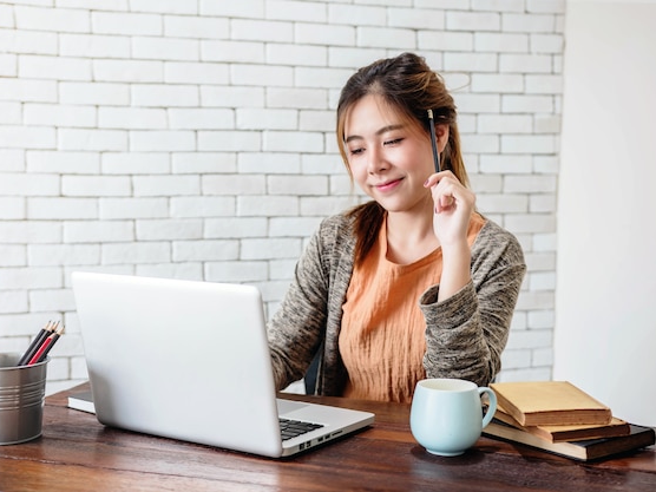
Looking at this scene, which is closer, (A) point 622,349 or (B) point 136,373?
(B) point 136,373

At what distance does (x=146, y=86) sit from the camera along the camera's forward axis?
103 inches

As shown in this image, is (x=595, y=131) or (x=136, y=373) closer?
(x=136, y=373)

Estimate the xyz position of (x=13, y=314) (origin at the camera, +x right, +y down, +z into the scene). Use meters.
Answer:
(-1.02, 0.22, 2.55)

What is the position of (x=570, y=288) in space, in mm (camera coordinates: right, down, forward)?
(891, 156, 2909)

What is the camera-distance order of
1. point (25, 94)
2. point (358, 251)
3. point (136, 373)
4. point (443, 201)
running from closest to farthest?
point (136, 373)
point (443, 201)
point (358, 251)
point (25, 94)

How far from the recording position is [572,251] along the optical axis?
2.90m

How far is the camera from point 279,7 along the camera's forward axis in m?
2.68

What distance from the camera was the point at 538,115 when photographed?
2.89 m

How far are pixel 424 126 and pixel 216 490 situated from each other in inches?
43.9

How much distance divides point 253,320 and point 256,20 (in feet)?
5.69

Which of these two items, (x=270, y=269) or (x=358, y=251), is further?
(x=270, y=269)

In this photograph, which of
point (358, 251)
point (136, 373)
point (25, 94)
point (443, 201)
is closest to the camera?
point (136, 373)

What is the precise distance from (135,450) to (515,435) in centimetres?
62

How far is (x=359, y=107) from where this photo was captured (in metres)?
1.95

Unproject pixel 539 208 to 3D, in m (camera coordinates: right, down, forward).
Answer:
(0.78, -0.14, 2.92)

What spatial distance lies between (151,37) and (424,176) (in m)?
1.18

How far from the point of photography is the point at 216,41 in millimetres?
2651

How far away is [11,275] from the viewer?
2.54m

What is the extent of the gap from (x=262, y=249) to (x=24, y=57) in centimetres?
99

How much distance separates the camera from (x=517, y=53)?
2866mm

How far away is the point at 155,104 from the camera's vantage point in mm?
2618

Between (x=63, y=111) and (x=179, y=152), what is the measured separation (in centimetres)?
39
